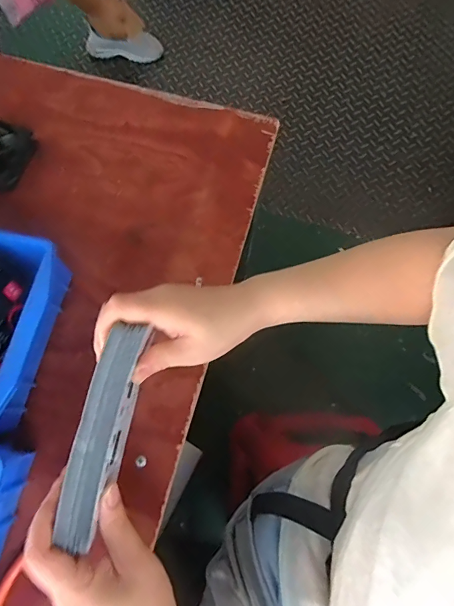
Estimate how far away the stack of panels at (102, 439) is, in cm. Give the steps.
Opposite edges: (133, 324), (68, 555)
Real size ≈ 17.6 cm
Apparent size = √((133 − 68)² + (555 − 324)²) = 240 px
Focal length ≈ 400 px
Distance from the camera = focal length × real size ÷ apparent size = 400 × 17.6 ÷ 240 = 29.3 cm
